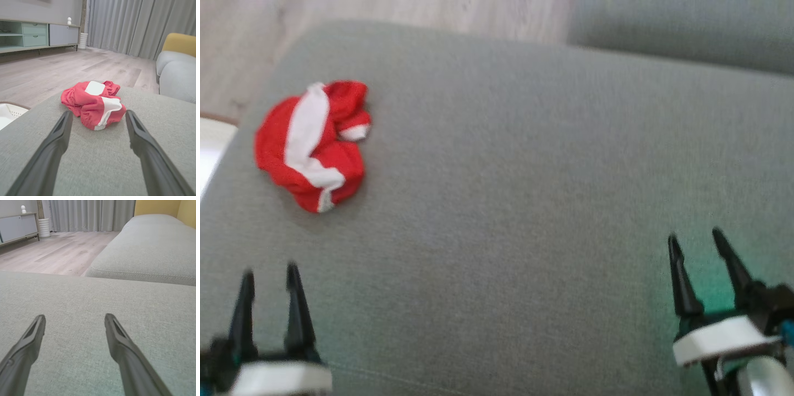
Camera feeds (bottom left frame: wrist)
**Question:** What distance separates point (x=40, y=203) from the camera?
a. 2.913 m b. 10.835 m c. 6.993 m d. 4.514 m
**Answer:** a. 2.913 m

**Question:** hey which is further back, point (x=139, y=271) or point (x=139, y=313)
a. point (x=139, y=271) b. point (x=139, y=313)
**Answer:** a. point (x=139, y=271)

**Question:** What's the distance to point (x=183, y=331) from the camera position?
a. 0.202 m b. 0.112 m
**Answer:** a. 0.202 m

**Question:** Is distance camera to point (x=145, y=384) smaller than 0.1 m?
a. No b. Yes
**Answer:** b. Yes

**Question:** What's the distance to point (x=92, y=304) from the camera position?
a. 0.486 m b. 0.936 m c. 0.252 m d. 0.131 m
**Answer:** c. 0.252 m

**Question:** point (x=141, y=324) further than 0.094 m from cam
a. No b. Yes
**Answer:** b. Yes

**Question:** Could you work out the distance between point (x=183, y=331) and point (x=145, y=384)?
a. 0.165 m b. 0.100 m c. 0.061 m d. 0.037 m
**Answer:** a. 0.165 m

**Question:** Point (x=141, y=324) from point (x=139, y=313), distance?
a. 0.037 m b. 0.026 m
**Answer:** b. 0.026 m

